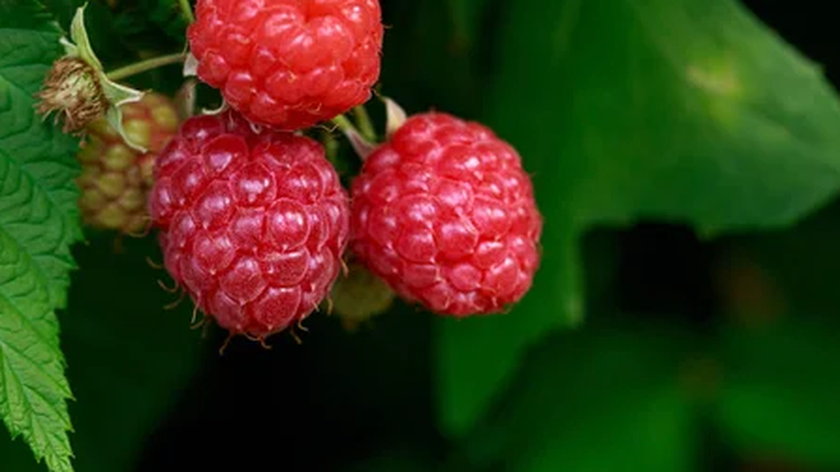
**Question:** More than 30 mm wide: is that true of the raspberry at 248,222? Answer yes or no.
**Answer:** No

**Question:** Would the raspberry cluster at 284,177 make it through a 30 mm-wide passage? Answer yes or no.
**Answer:** No

